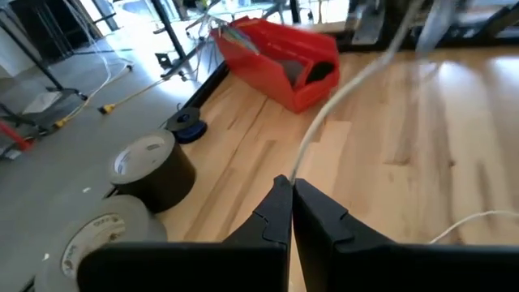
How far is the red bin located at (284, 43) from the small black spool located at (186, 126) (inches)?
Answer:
That's roughly 10.0 in.
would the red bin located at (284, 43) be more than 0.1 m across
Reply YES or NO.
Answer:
YES.
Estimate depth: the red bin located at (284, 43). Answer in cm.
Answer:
Approximately 52.8 cm.
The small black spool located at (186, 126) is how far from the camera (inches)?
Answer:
Its depth is about 18.7 in.
